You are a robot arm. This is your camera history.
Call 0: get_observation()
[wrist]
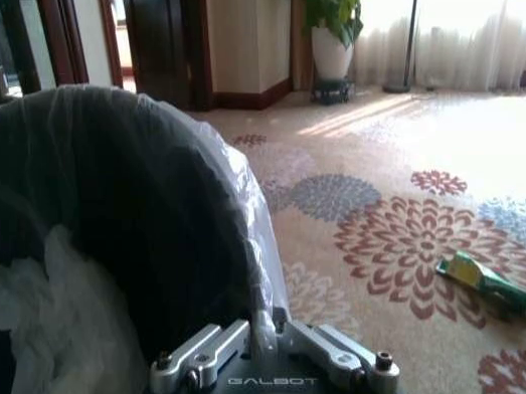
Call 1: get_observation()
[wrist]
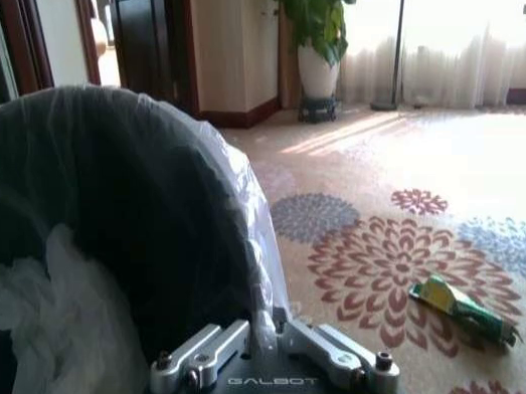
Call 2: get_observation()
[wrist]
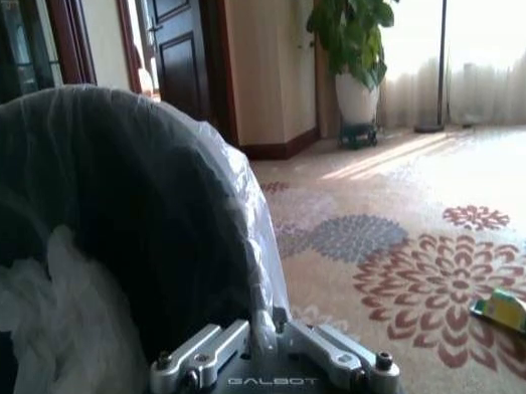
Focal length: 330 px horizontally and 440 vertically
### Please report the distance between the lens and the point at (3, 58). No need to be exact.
42 inches

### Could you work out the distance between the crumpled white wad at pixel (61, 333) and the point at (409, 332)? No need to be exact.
32 inches

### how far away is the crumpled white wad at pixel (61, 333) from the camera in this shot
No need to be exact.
8 inches

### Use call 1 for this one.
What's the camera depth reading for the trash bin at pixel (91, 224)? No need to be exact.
8 inches

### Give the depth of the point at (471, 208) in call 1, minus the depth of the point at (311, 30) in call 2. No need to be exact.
-50 inches

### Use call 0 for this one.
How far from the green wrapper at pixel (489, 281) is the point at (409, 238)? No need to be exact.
11 inches

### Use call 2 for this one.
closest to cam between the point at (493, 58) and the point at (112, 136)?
the point at (112, 136)

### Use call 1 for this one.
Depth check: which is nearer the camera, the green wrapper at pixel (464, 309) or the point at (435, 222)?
the green wrapper at pixel (464, 309)

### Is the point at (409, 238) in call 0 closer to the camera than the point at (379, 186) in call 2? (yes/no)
yes

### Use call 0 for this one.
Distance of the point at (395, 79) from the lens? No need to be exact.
117 inches

